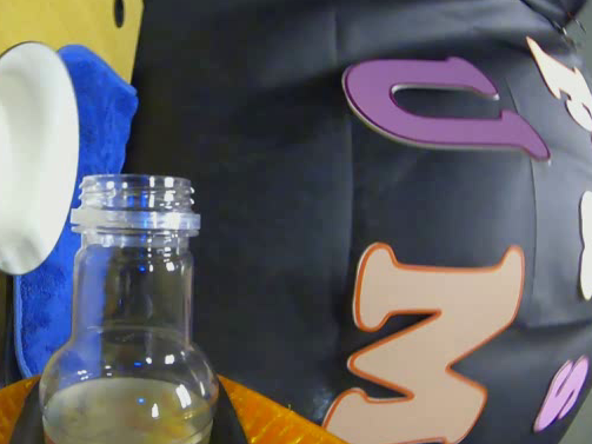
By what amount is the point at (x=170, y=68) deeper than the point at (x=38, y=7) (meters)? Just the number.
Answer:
0.369
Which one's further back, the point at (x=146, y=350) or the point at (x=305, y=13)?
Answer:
point at (x=305, y=13)
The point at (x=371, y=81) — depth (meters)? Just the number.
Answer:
0.593
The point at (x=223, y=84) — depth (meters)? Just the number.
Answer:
0.588
